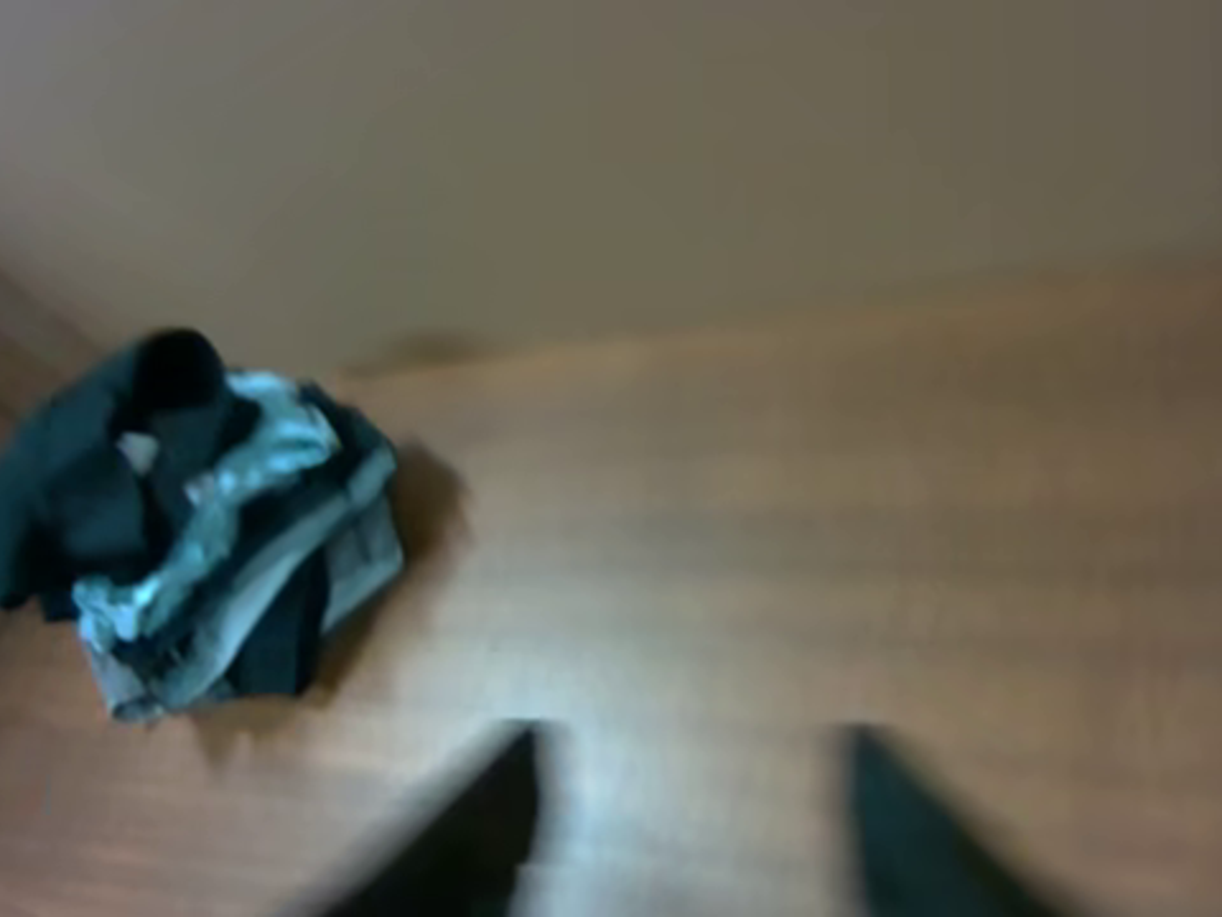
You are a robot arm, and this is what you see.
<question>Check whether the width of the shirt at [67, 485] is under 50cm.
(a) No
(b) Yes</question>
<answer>b</answer>
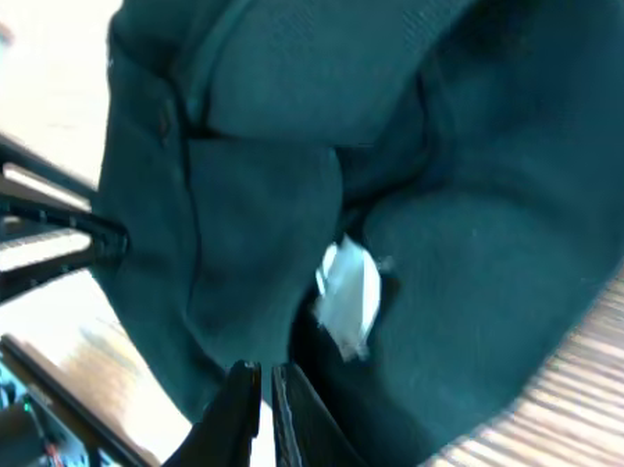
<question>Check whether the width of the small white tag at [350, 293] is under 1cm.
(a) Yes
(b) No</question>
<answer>b</answer>
